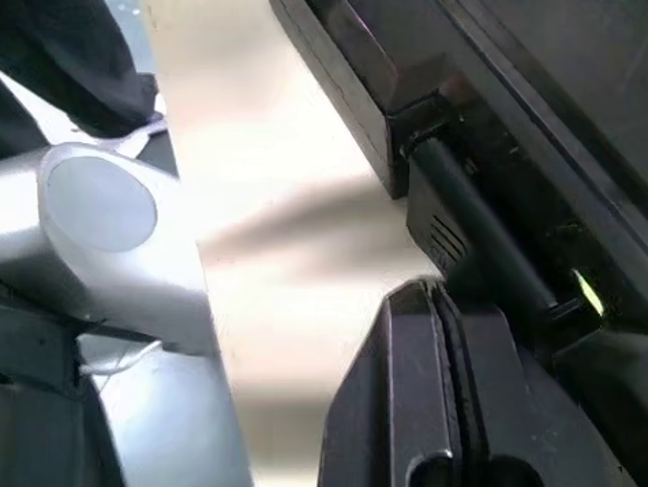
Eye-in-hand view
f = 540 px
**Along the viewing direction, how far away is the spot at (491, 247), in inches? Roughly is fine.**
3 inches

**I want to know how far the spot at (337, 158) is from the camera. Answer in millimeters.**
130 millimeters

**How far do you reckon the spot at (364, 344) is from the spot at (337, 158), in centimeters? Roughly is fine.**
6 centimeters

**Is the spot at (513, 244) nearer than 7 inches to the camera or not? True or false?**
true

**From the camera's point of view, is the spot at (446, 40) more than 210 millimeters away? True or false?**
false

